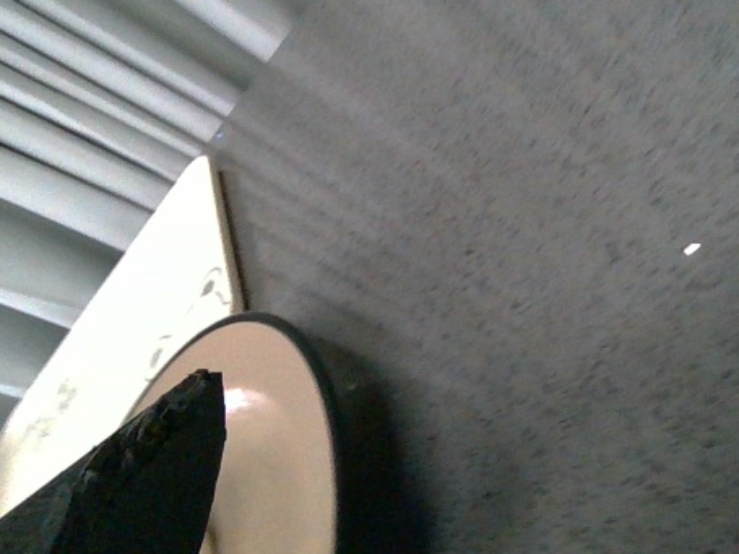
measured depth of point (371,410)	28.1 cm.
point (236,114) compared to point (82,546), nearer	Point (82,546).
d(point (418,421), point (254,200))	27.5 cm.
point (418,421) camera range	25.6 cm.
